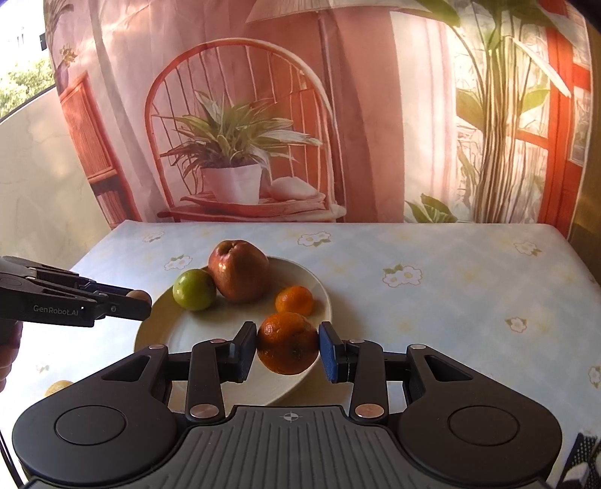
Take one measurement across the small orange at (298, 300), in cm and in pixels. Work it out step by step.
Physical size ~ 3.6 cm
Edge pixels: (276, 296), (314, 303)
Size in the image = sqrt((314 - 276)**2 + (303 - 296)**2) = 39 px
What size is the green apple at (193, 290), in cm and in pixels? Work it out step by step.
Physical size ~ 4.5 cm
Edge pixels: (186, 271), (201, 310)
Size in the image = sqrt((201 - 186)**2 + (310 - 271)**2) = 42 px
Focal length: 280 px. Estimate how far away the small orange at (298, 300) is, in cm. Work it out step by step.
Depth = focal length * physical size / size in the image = 280 * 3.6 / 39 = 25.8 cm
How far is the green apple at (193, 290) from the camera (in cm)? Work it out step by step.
Depth = focal length * physical size / size in the image = 280 * 4.5 / 42 = 30.0 cm
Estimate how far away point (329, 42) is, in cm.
32.9
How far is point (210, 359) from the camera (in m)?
0.084
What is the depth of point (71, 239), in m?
0.868
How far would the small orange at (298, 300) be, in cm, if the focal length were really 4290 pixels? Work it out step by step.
Depth = focal length * physical size / size in the image = 4290 * 3.6 / 39 = 396.0 cm
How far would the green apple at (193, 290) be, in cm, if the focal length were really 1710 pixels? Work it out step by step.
Depth = focal length * physical size / size in the image = 1710 * 4.5 / 42 = 183.2 cm
